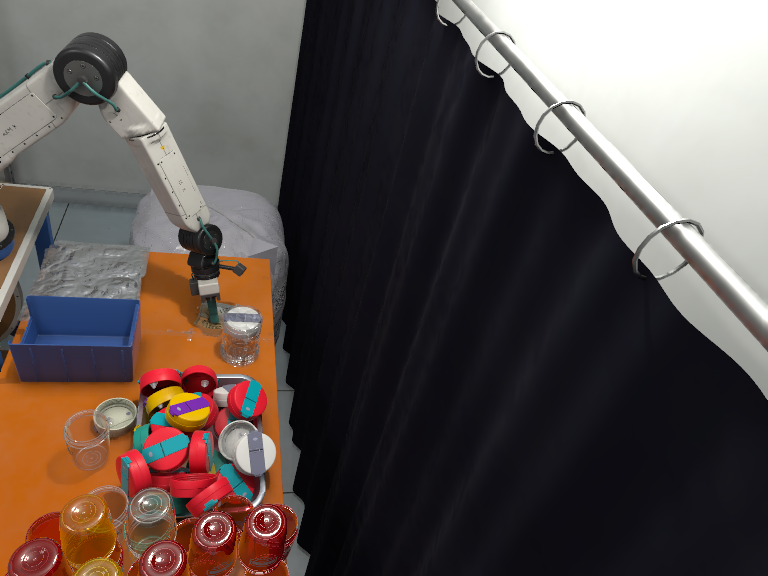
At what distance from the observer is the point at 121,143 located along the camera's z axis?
8.959 ft

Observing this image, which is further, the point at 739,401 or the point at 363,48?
the point at 363,48

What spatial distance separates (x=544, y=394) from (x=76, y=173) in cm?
286.0

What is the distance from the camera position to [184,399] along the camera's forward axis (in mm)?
1168

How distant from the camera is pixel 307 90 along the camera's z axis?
2.306 metres

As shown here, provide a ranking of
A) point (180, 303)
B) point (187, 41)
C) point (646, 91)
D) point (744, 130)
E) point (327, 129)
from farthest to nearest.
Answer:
point (187, 41)
point (327, 129)
point (180, 303)
point (646, 91)
point (744, 130)

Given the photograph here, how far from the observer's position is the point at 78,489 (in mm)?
1105

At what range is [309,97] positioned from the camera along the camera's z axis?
2.133m

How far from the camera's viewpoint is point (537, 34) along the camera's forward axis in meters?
0.922

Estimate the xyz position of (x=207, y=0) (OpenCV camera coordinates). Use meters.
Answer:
(-0.737, -1.200, 2.393)

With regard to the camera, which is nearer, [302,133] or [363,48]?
[363,48]

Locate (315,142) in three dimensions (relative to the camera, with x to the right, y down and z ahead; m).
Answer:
(-0.239, -0.507, 1.997)

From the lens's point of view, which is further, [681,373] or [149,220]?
[149,220]

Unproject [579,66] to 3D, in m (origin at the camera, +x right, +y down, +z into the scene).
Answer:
(0.276, -0.312, 0.808)

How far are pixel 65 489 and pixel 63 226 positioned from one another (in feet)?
6.551

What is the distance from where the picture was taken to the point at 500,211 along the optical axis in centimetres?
64.9

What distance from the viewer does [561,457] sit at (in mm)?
514

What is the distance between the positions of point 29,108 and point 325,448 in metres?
1.020

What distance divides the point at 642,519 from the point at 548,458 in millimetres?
111

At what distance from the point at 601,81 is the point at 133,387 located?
1.133 meters

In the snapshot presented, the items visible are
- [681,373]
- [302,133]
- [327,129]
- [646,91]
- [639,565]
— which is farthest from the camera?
[302,133]

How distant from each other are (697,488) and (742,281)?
0.142 meters

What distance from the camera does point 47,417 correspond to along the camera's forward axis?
47.36 inches
